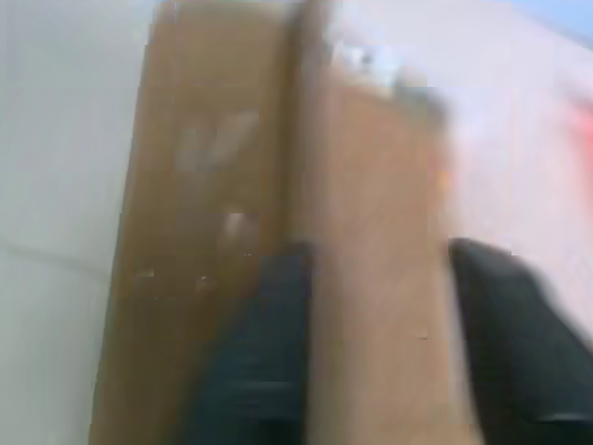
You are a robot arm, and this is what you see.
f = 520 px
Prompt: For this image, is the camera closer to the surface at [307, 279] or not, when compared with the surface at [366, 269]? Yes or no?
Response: Yes.

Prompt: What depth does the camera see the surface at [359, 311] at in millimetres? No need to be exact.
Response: 175 mm.

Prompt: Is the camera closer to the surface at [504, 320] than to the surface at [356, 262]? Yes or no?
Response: Yes.

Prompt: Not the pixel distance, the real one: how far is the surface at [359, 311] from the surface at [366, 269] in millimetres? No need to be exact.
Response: 17 mm.

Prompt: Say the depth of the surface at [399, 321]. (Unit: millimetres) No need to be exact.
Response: 179 mm.

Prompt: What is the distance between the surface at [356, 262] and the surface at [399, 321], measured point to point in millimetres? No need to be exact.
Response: 26 mm.

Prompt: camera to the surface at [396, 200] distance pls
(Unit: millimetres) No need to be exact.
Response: 204 mm.

